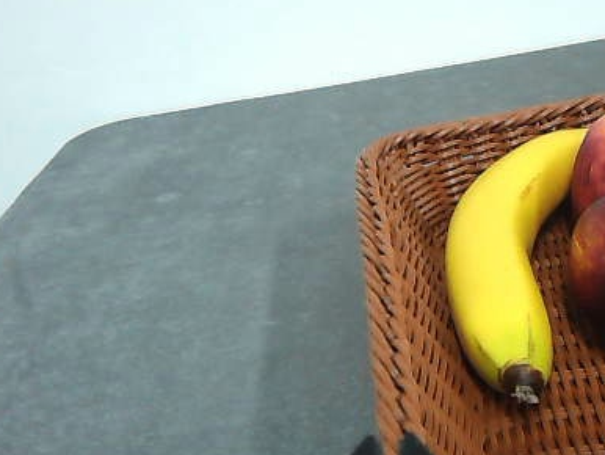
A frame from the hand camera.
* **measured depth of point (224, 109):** 728 mm
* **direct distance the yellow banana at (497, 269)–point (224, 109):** 490 mm
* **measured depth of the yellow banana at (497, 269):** 283 mm
